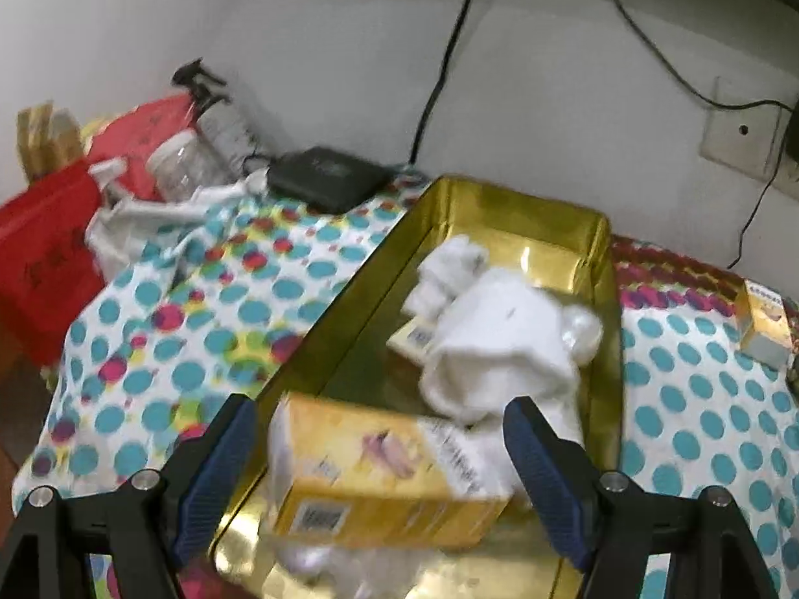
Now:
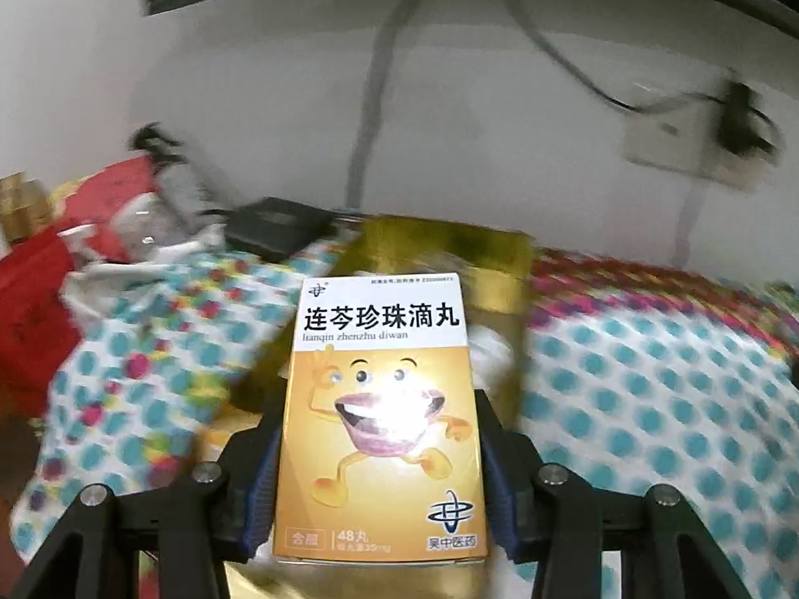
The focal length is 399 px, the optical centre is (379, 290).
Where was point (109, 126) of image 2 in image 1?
[149, 60]
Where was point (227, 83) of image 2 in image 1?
[286, 24]
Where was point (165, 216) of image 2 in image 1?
[206, 158]
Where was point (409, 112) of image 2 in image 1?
[484, 72]
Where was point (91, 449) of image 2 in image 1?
[108, 411]
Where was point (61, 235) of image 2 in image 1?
[89, 171]
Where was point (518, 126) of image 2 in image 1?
[597, 103]
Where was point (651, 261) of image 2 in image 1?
[708, 261]
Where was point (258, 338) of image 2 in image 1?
[308, 296]
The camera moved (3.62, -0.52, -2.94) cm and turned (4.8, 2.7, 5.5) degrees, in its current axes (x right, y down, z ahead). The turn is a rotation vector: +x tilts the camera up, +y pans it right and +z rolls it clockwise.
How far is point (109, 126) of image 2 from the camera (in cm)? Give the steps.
Same point in image 1: (149, 60)
Lens distortion: too large to triangulate
Depth ≈ 51.9 cm
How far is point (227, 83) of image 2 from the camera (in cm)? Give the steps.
Same point in image 1: (286, 24)
Lens distortion: too large to triangulate
Depth ≈ 43.2 cm
